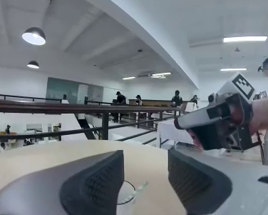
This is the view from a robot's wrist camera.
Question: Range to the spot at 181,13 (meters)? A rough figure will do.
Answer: 2.17 m

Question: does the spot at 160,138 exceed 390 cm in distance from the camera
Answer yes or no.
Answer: no

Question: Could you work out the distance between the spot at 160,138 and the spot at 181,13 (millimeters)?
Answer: 3245 mm

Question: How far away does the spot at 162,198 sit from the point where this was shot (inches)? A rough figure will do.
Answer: 11 in

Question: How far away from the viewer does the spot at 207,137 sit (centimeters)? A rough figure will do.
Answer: 19 cm

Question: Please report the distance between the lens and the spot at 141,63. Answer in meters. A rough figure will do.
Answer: 5.80 m

